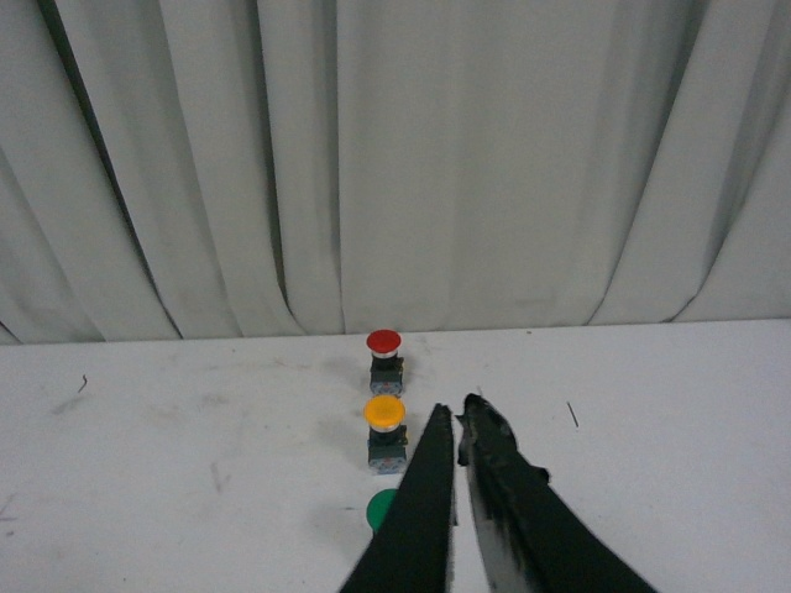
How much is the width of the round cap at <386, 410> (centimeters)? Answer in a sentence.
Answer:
It measures about 3.7cm.
